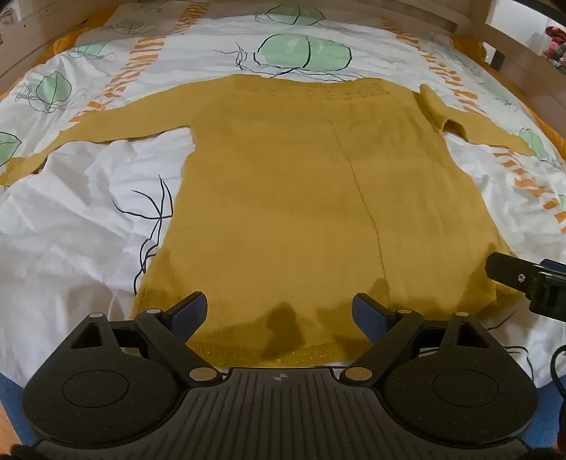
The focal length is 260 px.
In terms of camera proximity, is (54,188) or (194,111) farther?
(194,111)

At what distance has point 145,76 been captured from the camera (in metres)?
0.46

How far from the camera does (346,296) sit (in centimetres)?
21.4

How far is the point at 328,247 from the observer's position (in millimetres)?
237

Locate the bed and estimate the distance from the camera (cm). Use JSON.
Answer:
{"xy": [71, 230], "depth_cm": 20.2}

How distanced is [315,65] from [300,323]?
551 millimetres

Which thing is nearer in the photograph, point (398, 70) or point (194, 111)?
point (194, 111)

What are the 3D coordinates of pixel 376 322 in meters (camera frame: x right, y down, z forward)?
(0.044, 0.039, 0.110)

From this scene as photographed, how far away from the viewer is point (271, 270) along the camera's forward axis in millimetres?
224

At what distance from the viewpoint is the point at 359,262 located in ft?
0.76

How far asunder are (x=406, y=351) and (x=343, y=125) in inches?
13.89

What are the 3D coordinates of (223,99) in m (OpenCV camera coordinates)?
(-0.092, -0.224, 0.382)

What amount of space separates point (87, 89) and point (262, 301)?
2.217 feet

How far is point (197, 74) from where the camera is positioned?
1.498 feet

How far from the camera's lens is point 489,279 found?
8.29 inches

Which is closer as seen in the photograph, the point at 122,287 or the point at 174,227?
the point at 122,287

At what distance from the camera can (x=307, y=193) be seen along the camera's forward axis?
0.899 feet

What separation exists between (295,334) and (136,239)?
0.601 ft

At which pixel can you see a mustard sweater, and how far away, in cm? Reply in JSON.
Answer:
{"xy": [300, 197], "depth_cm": 26.9}
